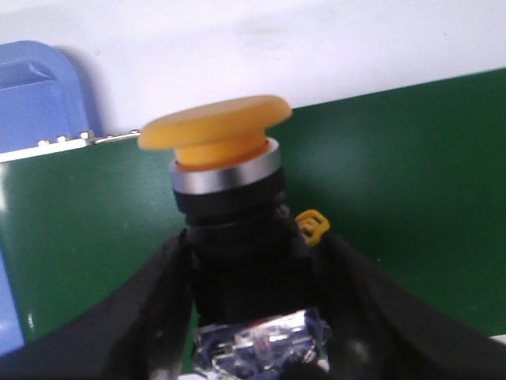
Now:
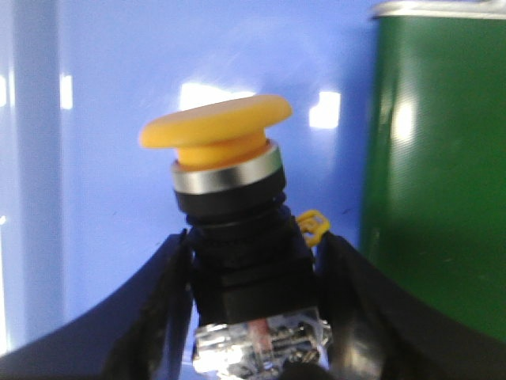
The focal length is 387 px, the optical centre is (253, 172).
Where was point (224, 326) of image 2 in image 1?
moved
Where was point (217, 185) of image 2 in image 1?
moved
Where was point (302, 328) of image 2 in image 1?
moved
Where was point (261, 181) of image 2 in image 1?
moved
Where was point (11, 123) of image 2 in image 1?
out of view
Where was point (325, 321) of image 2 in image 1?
moved
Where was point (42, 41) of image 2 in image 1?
out of view
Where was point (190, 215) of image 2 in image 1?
on the gripper
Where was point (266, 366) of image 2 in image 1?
moved
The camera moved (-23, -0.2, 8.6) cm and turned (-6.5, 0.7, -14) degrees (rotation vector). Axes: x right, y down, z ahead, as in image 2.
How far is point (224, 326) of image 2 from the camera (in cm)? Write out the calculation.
Same point in image 1: it moved, so can't triangulate
Estimated depth ≈ 10.7 cm
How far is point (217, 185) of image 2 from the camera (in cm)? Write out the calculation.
Same point in image 1: it moved, so can't triangulate
Estimated depth ≈ 10.3 cm
